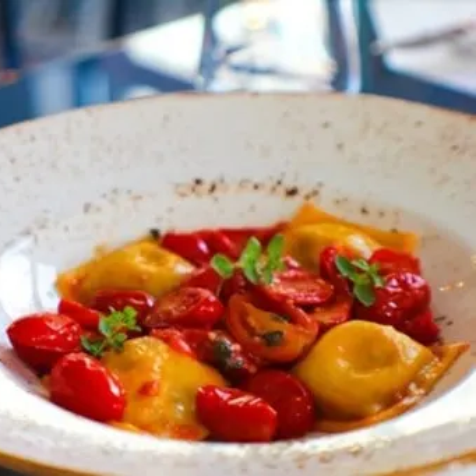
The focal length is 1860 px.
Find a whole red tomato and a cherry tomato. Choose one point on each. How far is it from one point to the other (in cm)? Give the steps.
Whole red tomato: at (235, 415), depth ≈ 56.0 cm
Cherry tomato: at (211, 351), depth ≈ 59.7 cm
Difference in the image plane ≈ 1.8 cm
Depth difference = 59.7 - 56.0 = 3.7 cm
Total distance = √(difference in the image plane² + depth difference²) = √(1.8² + 3.7²) = 4.1 cm
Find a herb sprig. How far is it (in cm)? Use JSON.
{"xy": [254, 261], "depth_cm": 62.1}
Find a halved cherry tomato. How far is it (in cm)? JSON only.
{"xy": [270, 330], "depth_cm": 59.9}
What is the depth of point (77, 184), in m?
0.70
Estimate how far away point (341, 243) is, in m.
0.65
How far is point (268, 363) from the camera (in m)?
0.60
